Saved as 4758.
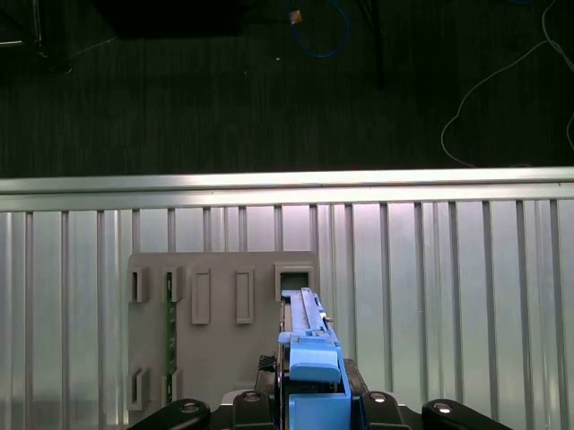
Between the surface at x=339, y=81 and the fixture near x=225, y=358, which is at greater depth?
The surface at x=339, y=81
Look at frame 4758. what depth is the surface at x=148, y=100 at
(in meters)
1.21 metres
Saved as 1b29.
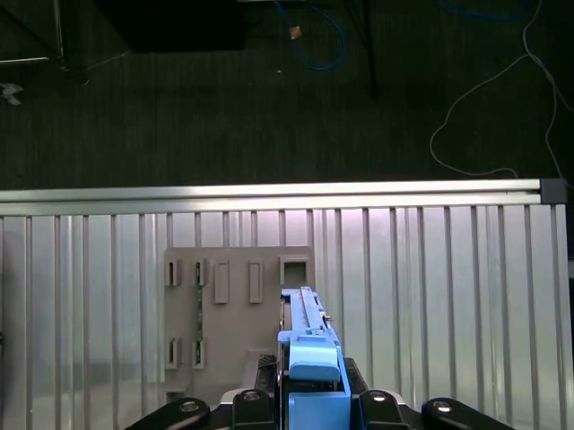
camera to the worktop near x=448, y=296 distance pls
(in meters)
0.51 metres
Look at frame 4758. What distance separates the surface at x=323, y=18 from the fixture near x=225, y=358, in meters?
1.24 metres
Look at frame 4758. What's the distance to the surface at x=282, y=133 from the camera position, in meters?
1.22 metres
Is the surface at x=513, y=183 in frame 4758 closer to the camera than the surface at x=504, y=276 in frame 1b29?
Yes
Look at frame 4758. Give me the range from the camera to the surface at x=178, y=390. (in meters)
0.36 metres
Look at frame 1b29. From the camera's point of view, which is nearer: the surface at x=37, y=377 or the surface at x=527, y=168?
The surface at x=37, y=377
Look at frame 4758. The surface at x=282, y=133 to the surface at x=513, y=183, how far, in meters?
0.90 metres
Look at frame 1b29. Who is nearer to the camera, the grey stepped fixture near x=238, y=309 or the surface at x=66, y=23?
The grey stepped fixture near x=238, y=309
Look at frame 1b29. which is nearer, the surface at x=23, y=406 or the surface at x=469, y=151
The surface at x=23, y=406
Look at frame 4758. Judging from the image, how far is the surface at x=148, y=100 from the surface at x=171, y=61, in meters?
0.16 metres
